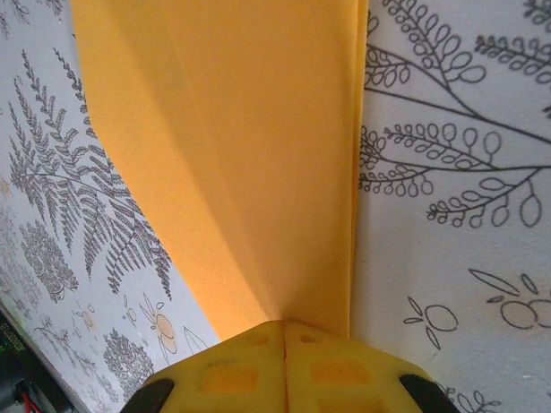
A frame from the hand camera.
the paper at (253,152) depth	3.1 inches
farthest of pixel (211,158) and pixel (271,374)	pixel (211,158)
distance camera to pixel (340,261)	2.9 inches
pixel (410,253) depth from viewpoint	2.6 inches
